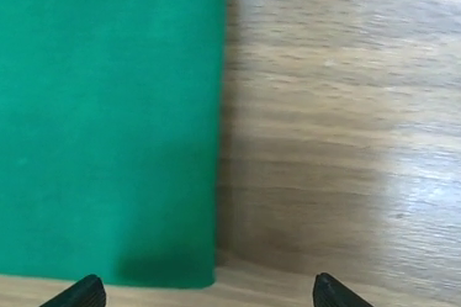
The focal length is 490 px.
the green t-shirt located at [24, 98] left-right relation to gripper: Left.
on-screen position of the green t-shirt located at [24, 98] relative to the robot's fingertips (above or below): Above.
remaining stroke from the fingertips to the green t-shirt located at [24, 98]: 4.7cm.
